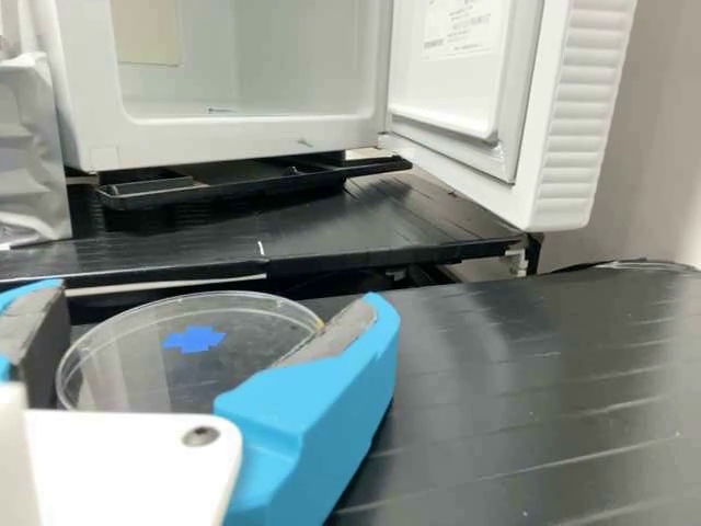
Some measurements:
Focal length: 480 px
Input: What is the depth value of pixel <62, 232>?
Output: ~0.329 m
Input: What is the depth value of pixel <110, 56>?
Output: ~0.331 m
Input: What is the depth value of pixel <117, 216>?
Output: ~0.384 m
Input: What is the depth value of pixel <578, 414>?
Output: ~0.160 m
